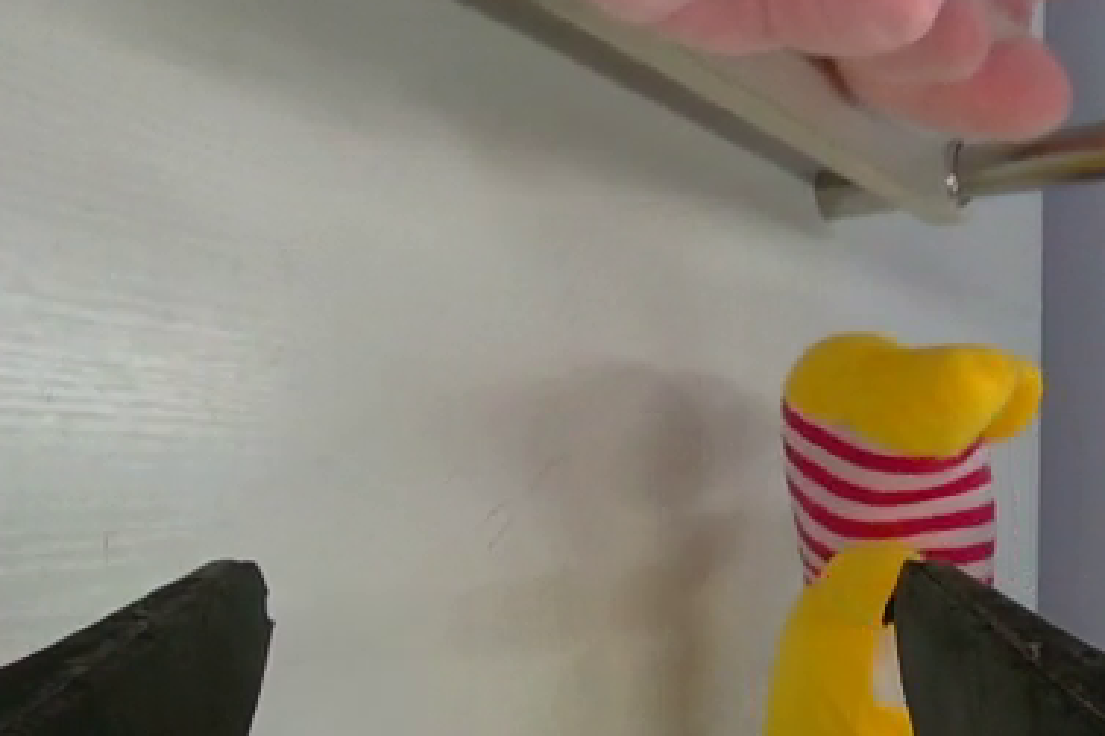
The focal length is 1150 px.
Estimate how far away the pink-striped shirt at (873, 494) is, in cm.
34.5
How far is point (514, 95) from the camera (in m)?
0.371
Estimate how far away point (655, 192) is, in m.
0.434
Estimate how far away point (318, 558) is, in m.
0.308
